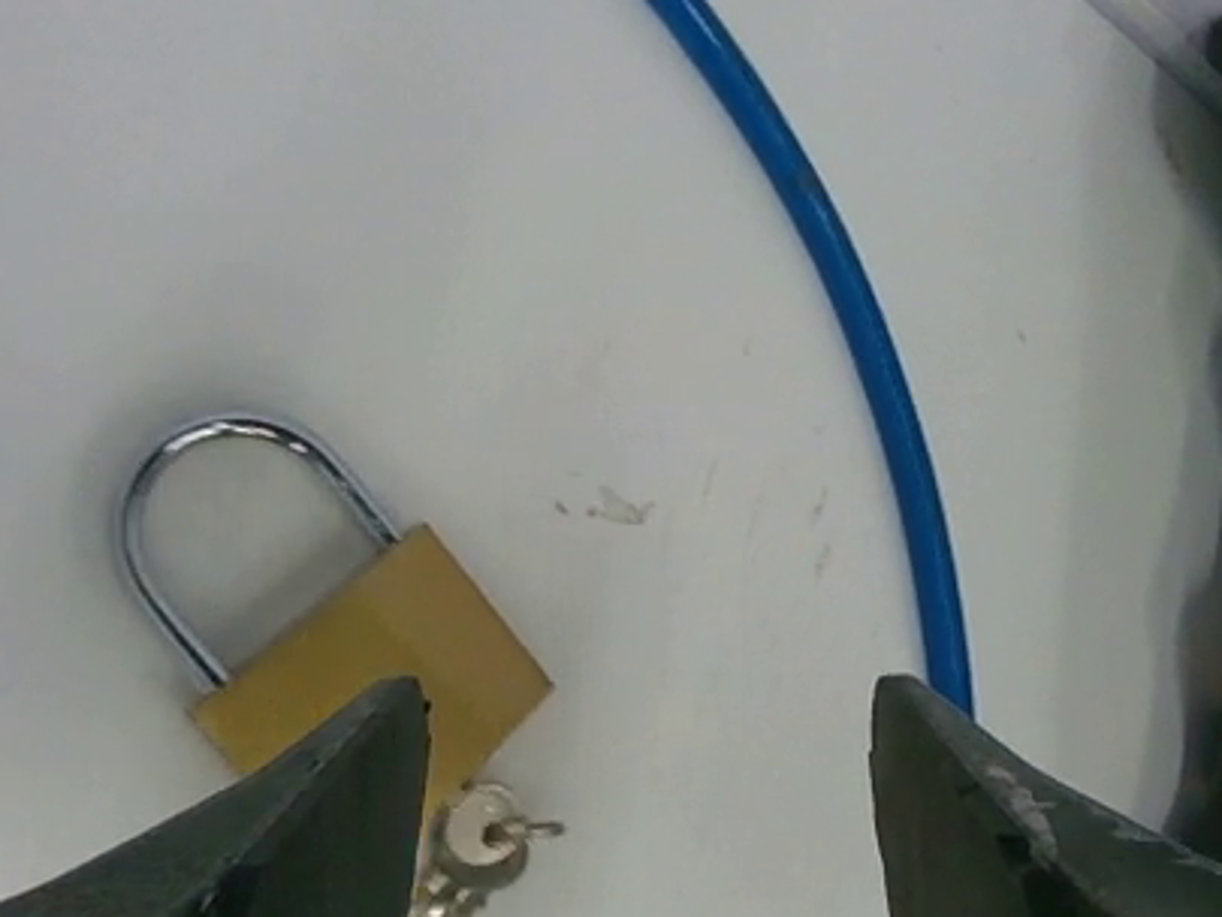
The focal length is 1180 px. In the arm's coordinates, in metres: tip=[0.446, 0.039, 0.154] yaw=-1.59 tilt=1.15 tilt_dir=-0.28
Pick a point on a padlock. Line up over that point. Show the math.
Padlock: at (414, 616)
Going straight down, the gripper lands at: (346, 742)
Offset right in the image ~ 0.009 m
Offset up in the image ~ 0.027 m
Image right, in the arm's axes = (cos(yaw), sin(yaw)) = (cos(-1.59), sin(-1.59)) = (-0.019, -1.000)
Image up, in the arm's axes = (-sin(yaw), cos(yaw)) = (1.000, -0.019)
Move = offset right * image right + offset up * image up = 0.009 * (-0.019, -1.000) + 0.027 * (1.000, -0.019) = (0.027, -0.010) m
Target = tip + move = (0.446, 0.039) + (0.027, -0.010) = (0.473, 0.029) m
Distance to move = sqrt(0.027**2 + (-0.010)**2) = 0.029 m
Lined up to begin with (within 0.02 m)? 0.029 >= 0.02, so no
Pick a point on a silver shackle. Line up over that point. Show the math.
Silver shackle: at (218, 426)
Going straight down, the gripper lands at: (346, 742)
Offset right in the image ~ -0.033 m
Offset up in the image ~ 0.068 m
Image right, in the arm's axes = (cos(yaw), sin(yaw)) = (cos(-1.59), sin(-1.59)) = (-0.019, -1.000)
Image up, in the arm's axes = (-sin(yaw), cos(yaw)) = (1.000, -0.019)
Move = offset right * image right + offset up * image up = -0.033 * (-0.019, -1.000) + 0.068 * (1.000, -0.019) = (0.069, 0.032) m
Target = tip + move = (0.446, 0.039) + (0.069, 0.032) = (0.515, 0.071) m
Distance to move = sqrt(0.069**2 + 0.032**2) = 0.076 m
Lined up to begin with (within 0.02 m)? 0.076 >= 0.02, so no
